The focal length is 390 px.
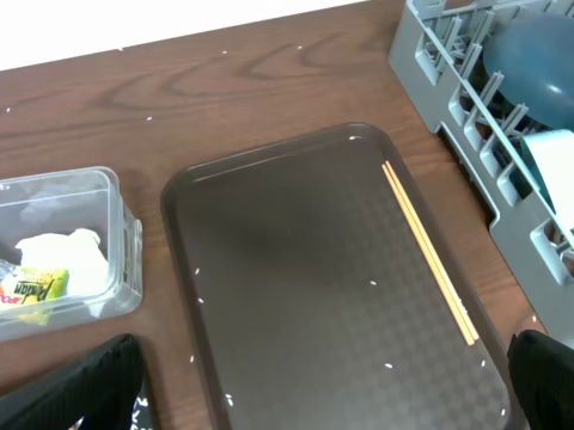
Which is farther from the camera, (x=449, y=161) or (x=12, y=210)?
(x=449, y=161)

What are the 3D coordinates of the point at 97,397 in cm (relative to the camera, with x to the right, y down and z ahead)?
(-3.8, 3.7, 8.2)

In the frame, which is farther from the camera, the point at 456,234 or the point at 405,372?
the point at 456,234

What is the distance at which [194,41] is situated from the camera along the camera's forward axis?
0.61 metres

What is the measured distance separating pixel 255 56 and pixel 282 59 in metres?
0.04

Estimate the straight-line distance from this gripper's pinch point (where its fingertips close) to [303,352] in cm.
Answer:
32.6

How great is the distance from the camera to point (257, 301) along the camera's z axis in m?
0.43

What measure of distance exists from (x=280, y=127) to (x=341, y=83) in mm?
122

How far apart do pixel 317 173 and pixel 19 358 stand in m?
0.37

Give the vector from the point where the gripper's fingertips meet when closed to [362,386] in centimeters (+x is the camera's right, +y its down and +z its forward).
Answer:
(6.8, 13.9, 29.0)

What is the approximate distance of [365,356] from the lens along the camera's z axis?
397mm

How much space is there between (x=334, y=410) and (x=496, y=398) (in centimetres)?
16.7

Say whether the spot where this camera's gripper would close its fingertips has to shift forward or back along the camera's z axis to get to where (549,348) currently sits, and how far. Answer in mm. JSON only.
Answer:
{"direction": "back", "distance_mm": 19}

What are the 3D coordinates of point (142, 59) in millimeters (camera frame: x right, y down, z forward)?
(-211, -230, 595)

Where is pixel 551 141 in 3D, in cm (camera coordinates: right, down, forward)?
(27.0, -7.5, 36.9)

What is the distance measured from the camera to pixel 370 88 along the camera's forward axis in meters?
0.56

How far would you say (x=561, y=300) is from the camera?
372 mm

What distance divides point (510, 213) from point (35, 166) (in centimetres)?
57.5

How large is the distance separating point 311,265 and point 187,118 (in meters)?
0.27

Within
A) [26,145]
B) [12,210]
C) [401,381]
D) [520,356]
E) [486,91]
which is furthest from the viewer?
[26,145]

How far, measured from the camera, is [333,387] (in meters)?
0.39

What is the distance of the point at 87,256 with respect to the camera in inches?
17.01

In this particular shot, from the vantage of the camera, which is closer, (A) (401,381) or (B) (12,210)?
(A) (401,381)

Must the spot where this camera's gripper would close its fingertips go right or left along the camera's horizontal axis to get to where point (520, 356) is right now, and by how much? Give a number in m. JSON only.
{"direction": "right", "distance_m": 0.047}

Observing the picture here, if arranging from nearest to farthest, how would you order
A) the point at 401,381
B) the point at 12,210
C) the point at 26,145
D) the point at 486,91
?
the point at 401,381
the point at 12,210
the point at 486,91
the point at 26,145

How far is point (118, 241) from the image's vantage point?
368mm

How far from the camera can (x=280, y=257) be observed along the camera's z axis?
449 mm
